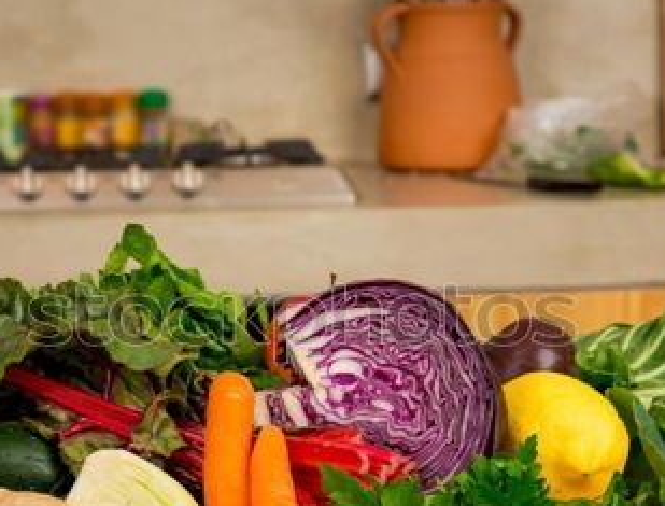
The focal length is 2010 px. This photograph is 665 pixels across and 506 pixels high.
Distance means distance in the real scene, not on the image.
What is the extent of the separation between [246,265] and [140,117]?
2.23 feet

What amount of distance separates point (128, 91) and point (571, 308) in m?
1.01

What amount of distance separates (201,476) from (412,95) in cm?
209

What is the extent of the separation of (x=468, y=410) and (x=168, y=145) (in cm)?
214

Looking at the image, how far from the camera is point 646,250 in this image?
287 cm

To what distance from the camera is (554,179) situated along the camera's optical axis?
2954mm

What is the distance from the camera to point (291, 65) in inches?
136

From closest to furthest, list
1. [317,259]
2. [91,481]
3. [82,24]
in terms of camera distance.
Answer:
1. [91,481]
2. [317,259]
3. [82,24]

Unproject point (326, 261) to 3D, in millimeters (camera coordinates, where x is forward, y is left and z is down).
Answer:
(2843, 9, 12)

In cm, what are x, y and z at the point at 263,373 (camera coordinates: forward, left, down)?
(128, 4, 8)

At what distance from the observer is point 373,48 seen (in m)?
3.45

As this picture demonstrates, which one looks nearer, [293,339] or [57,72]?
[293,339]

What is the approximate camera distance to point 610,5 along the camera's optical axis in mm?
3489

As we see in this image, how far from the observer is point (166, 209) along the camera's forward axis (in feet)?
9.33

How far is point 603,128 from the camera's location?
10.5ft

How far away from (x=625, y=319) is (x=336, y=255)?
42cm

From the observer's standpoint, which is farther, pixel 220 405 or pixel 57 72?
pixel 57 72

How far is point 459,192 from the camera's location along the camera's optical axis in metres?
3.00

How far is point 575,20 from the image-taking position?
11.5ft

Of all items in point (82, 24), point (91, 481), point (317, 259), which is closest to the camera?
point (91, 481)

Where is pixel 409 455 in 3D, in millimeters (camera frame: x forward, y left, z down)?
(1244, -48, 125)

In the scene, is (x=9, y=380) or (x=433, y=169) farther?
(x=433, y=169)

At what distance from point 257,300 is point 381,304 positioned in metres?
0.10
